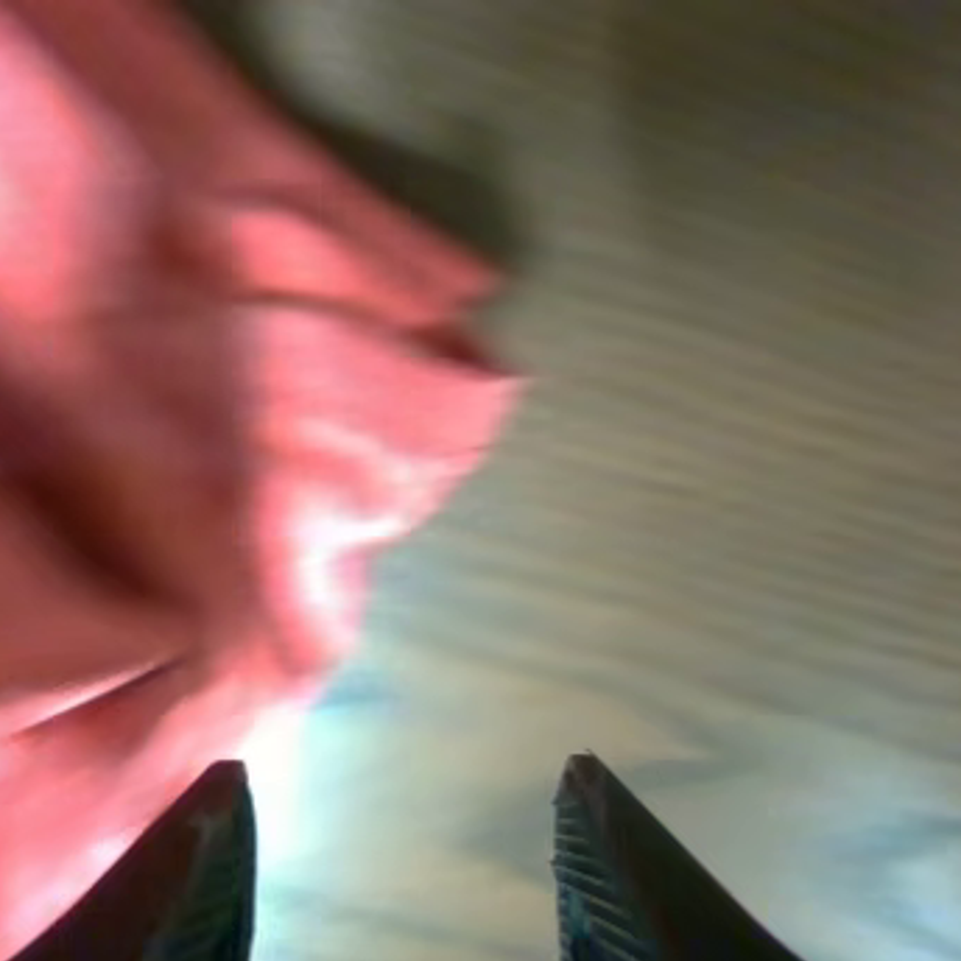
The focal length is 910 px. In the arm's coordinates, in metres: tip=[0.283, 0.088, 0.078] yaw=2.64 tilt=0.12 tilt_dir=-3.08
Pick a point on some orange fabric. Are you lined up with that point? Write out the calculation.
Orange fabric: at (9, 386)
Spot straight below the gripper: (358, 515)
Offset right in the picture ≈ -0.063 m
Offset up in the picture ≈ 0.027 m
Picture right, in the arm's axes = (cos(yaw), sin(yaw)) = (cos(2.64), sin(2.64)) = (-0.877, 0.481)
Picture up, in the arm's axes = (-sin(yaw), cos(yaw)) = (-0.481, -0.877)
Move = offset right × picture right + offset up × picture up = -0.063 × (-0.877, 0.481) + 0.027 × (-0.481, -0.877) = (0.042, -0.054) m
Target = tip + move = (0.283, 0.088) + (0.042, -0.054) = (0.325, 0.034) m
Distance to move = √(0.042² + (-0.054)²) = 0.068 m
Lined up (within 0.02 m)? 0.068 ≥ 0.02, so no
